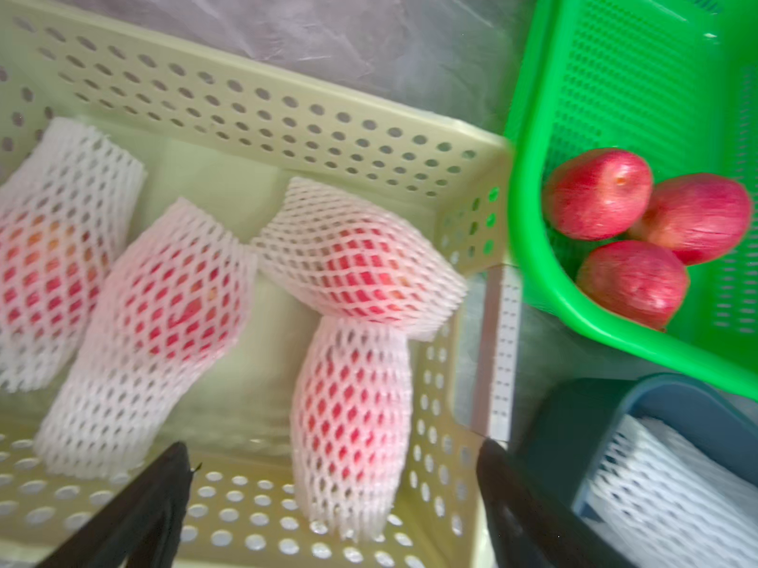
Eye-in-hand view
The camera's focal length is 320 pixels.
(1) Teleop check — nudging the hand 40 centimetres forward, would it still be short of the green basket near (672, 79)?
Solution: no
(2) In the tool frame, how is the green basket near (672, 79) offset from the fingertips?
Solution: right 31.5 centimetres, up 11.0 centimetres and forward 28.0 centimetres
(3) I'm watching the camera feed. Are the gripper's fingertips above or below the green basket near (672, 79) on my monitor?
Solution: below
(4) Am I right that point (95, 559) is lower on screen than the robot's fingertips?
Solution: yes
